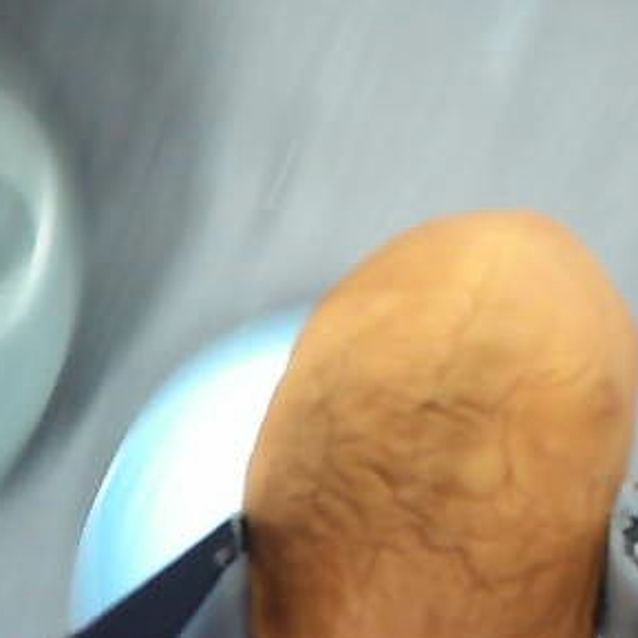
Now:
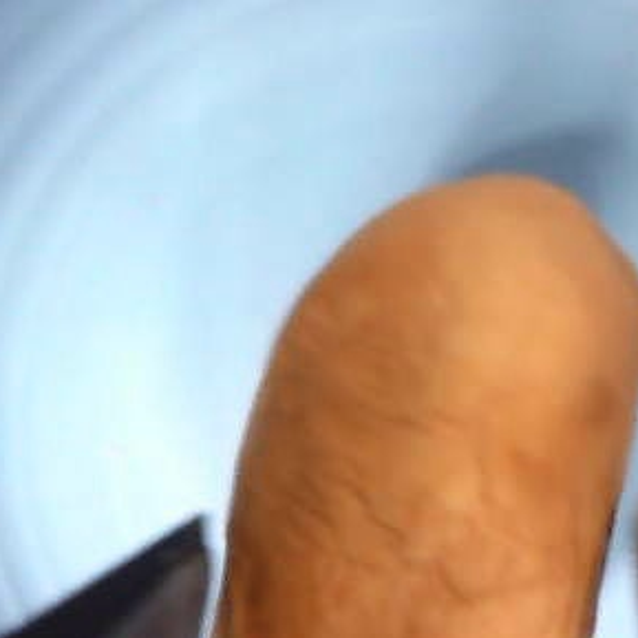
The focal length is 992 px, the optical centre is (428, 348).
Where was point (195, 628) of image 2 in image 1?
on the gripper
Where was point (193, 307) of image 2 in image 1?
hidden
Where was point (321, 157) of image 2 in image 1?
hidden
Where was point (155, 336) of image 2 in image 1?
hidden
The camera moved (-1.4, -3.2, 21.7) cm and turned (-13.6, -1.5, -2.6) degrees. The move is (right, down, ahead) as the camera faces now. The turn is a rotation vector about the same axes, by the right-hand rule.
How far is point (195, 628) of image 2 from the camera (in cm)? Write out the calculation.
In image 1: it moves with the camera, so can't triangulate
Estimated depth ≈ 11.9 cm
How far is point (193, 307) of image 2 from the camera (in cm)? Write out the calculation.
In image 1: hidden, so can't triangulate
Estimated depth ≈ 17.3 cm
